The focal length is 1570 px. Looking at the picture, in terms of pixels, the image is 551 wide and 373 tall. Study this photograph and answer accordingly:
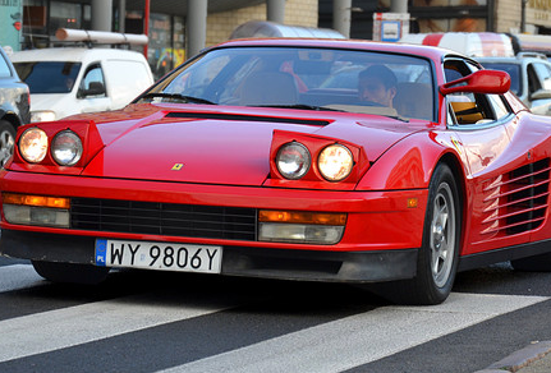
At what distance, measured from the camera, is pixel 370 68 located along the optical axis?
8389mm

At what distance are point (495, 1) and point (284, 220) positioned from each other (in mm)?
61077

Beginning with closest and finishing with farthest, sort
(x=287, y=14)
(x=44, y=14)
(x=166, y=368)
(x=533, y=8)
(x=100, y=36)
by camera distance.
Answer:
(x=166, y=368), (x=100, y=36), (x=44, y=14), (x=287, y=14), (x=533, y=8)

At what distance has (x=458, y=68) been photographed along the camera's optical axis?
9130mm

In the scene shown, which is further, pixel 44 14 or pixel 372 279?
pixel 44 14

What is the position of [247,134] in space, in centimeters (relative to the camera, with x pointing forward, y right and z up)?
(741, -13, 25)

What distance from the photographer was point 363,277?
7141mm

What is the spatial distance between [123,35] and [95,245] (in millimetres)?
23444

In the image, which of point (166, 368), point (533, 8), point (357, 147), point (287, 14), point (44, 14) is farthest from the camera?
point (533, 8)

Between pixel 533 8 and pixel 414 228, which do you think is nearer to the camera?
pixel 414 228

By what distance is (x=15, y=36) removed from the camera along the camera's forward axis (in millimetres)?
28272

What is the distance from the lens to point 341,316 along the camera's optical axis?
24.2ft

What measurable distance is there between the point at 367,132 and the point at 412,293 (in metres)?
0.84

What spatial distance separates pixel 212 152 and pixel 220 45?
5.73 feet

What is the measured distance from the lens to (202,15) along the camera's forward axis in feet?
149

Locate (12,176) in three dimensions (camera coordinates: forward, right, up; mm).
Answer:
(7485, -1259, 46)

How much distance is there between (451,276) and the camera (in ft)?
26.1

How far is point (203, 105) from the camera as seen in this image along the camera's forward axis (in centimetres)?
817

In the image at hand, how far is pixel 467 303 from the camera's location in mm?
8007

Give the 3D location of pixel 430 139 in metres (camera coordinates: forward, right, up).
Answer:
(7.69, 0.76, 0.23)

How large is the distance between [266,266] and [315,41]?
76.9 inches

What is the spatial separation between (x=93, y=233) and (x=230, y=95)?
1.42 metres

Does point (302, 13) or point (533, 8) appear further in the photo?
point (533, 8)
